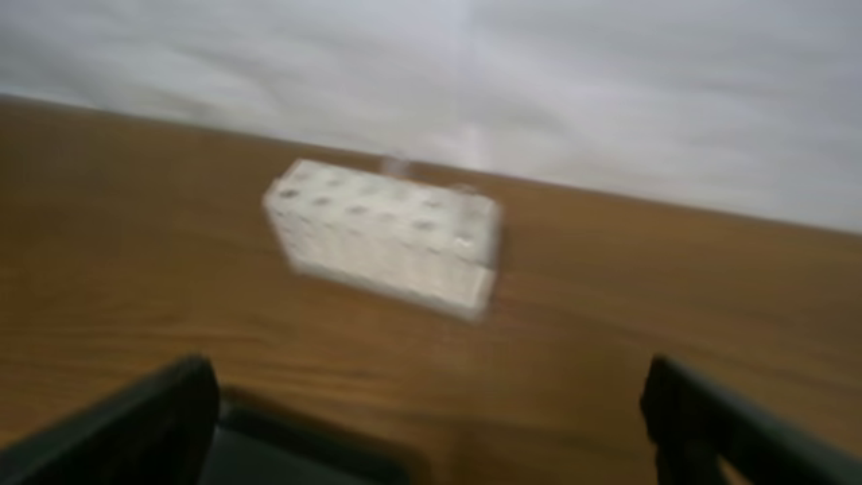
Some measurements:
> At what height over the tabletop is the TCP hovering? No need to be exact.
Roughly 0.23 metres.
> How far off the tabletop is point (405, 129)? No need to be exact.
Roughly 0.04 metres.
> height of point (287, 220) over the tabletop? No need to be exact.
Roughly 0.07 metres.
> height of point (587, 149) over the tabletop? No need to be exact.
Roughly 0.05 metres.
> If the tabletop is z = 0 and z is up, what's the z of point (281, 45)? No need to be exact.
Roughly 0.13 metres.
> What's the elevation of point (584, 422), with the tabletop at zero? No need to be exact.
Roughly 0.00 metres.
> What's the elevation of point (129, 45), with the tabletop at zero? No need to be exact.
Roughly 0.11 metres.
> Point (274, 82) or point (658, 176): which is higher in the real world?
Point (274, 82).
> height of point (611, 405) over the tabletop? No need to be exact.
Roughly 0.00 metres.
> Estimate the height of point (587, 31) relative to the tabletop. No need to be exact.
Roughly 0.17 metres.
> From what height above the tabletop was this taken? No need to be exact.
Roughly 0.32 metres.
